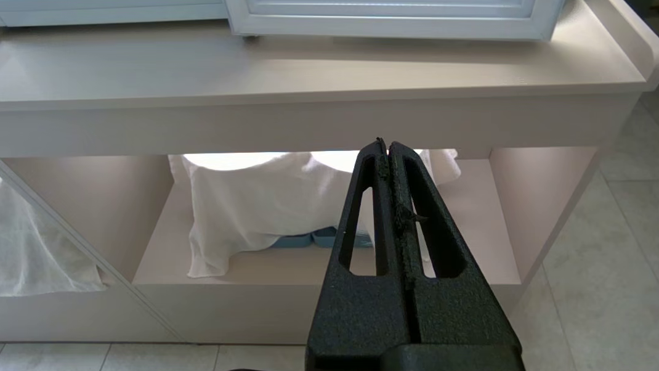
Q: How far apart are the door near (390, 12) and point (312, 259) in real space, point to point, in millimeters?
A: about 566 mm
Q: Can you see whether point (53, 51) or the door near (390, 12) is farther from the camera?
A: point (53, 51)
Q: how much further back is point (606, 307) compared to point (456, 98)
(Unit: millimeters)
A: about 681 mm
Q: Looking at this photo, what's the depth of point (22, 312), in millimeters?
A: about 1033 mm
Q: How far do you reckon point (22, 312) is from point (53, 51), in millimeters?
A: about 789 mm
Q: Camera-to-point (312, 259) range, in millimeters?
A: about 870 mm
